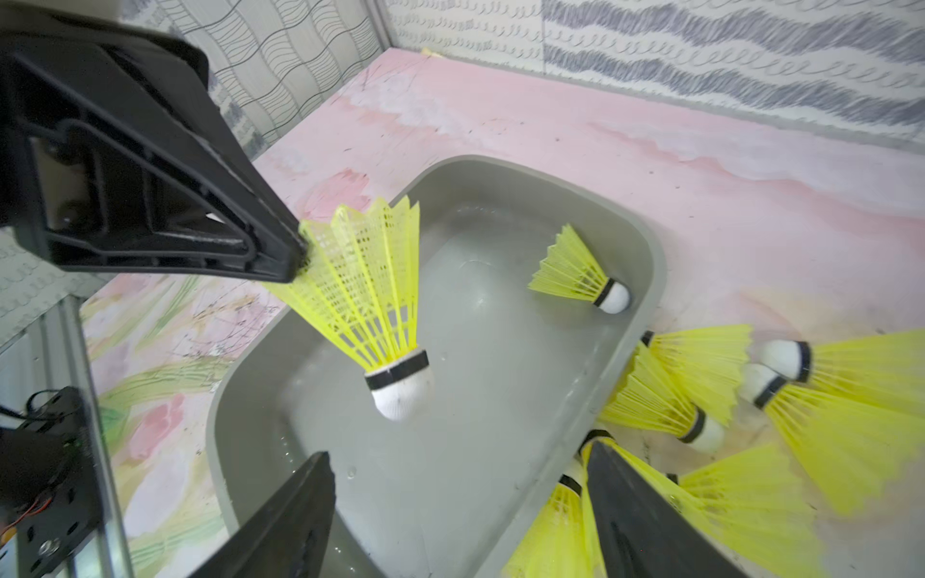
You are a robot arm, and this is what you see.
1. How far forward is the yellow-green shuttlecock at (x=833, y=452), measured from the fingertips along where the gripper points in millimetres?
59 mm
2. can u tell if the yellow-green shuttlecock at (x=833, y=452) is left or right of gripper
right
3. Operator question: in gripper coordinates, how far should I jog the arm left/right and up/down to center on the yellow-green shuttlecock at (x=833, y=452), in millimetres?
206 mm right and 70 mm down
